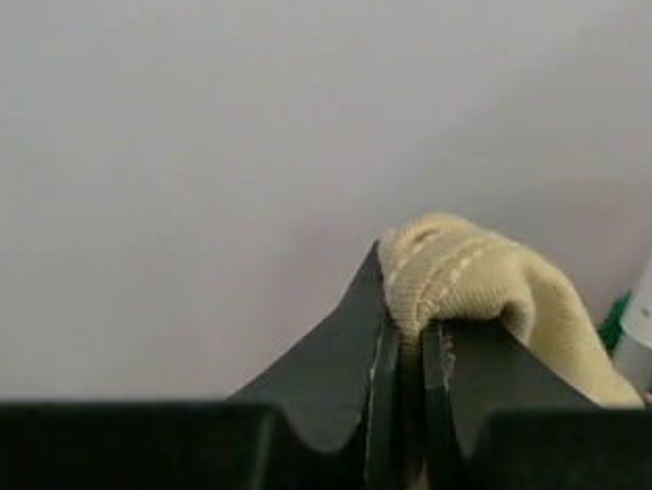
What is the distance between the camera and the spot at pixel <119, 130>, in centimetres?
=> It's roughly 48.0 cm from the lens.
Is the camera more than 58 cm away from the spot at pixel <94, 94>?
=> Nope
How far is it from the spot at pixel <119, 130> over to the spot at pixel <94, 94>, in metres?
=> Straight line: 0.026 m.
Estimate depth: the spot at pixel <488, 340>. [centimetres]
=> Looks like 9.7 cm.
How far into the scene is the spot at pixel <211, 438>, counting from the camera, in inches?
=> It's about 1.4 in away.
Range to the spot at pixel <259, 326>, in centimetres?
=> Estimated at 60.5 cm.
